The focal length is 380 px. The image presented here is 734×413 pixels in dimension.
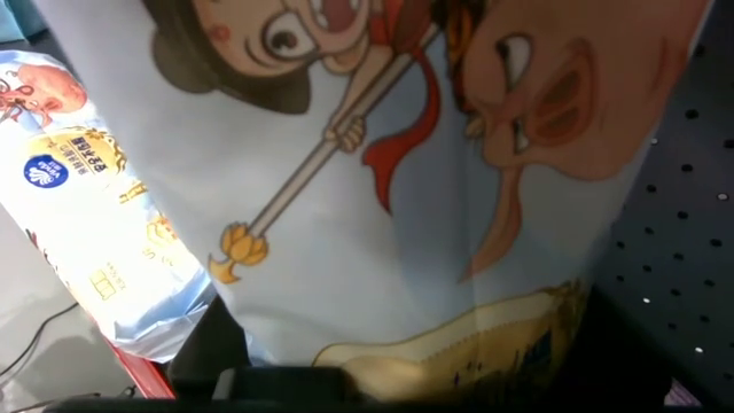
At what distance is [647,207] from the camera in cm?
27.4

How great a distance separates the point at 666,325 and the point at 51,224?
432mm

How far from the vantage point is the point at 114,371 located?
97.9 cm

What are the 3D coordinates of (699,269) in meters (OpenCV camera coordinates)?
(0.239, 0.045, 0.264)

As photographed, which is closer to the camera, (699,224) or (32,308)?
(699,224)

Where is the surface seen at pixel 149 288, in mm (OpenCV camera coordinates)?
(-114, 44, 199)

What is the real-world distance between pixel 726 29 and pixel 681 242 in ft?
0.470

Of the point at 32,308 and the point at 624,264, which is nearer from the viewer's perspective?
the point at 624,264

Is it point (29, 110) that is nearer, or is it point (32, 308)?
point (29, 110)

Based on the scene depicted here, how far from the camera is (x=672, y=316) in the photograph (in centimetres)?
28.8

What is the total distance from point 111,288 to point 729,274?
1.275 feet

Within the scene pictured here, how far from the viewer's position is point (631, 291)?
30.8cm

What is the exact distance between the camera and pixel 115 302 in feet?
0.635

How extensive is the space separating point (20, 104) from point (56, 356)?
103.0 centimetres

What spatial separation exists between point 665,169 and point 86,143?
0.379 meters

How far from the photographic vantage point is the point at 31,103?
0.808 feet

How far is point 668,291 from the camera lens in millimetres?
286

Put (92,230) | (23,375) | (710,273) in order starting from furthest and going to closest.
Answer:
1. (23,375)
2. (710,273)
3. (92,230)

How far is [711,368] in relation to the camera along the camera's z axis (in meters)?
0.277

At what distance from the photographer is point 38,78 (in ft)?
0.840

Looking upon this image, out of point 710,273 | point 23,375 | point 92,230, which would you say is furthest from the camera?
point 23,375

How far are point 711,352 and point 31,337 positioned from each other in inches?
52.98

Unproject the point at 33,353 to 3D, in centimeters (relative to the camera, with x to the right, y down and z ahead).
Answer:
(-85.3, 38.2, 96.4)
